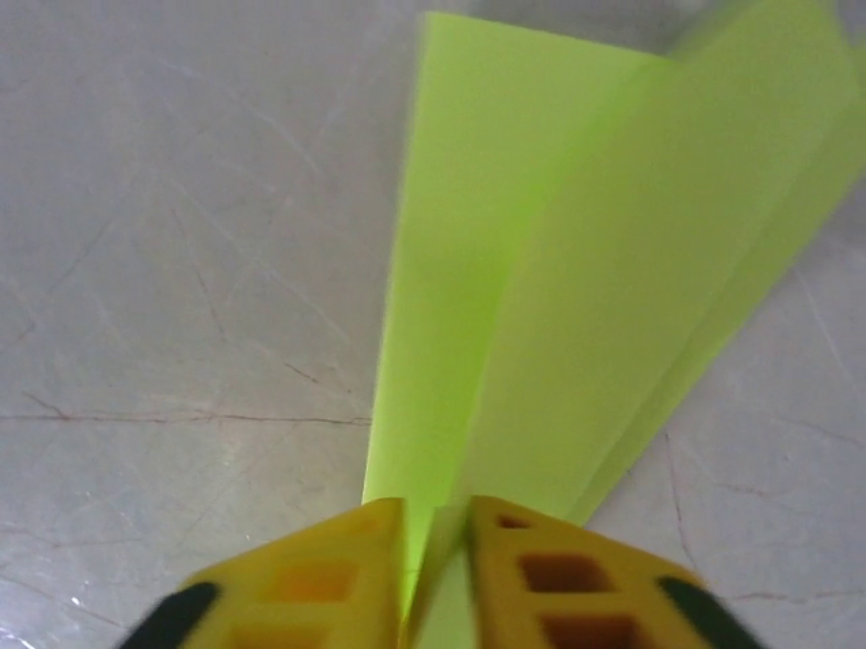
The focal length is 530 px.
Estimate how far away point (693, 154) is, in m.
0.085
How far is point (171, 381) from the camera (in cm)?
9.5
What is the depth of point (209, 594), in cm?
6.2
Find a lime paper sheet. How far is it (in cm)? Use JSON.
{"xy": [609, 202], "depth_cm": 8.7}
